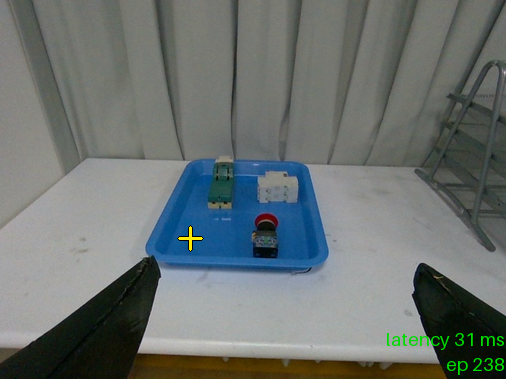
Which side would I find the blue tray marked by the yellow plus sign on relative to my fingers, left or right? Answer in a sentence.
The blue tray marked by the yellow plus sign is positioned to the gripper's left.
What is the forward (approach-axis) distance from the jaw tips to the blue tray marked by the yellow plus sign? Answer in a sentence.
Depth-wise, along the approach, the blue tray marked by the yellow plus sign lies in front of the fingers by 33.5 cm.
